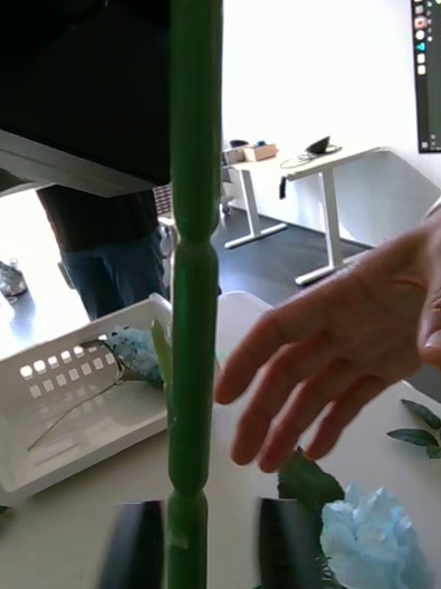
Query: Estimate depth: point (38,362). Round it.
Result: 82 cm
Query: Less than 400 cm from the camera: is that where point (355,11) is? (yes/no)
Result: yes
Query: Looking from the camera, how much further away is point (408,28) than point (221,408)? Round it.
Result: 151 cm
